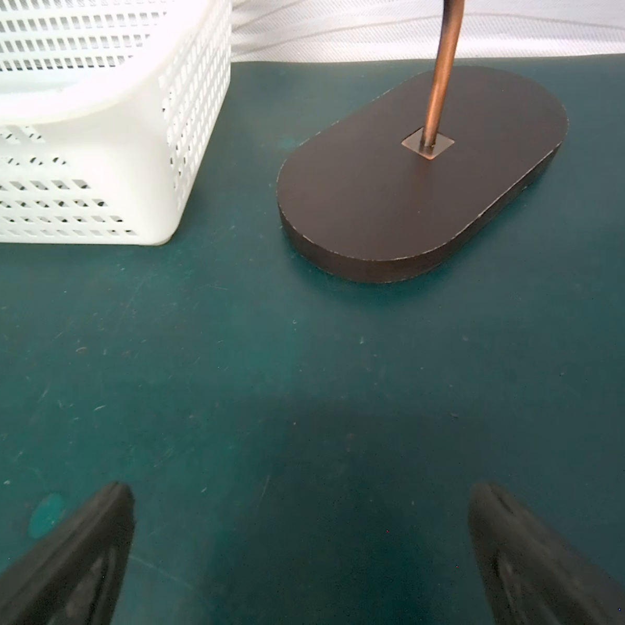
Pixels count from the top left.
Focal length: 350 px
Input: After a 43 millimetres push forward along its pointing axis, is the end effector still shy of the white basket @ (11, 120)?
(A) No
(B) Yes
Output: B
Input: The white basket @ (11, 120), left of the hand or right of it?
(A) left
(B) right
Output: A
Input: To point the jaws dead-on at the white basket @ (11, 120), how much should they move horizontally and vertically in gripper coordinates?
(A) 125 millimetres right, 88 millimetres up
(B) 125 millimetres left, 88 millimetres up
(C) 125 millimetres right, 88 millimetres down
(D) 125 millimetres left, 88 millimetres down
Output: B
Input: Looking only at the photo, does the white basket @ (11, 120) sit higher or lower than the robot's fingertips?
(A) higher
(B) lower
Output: A
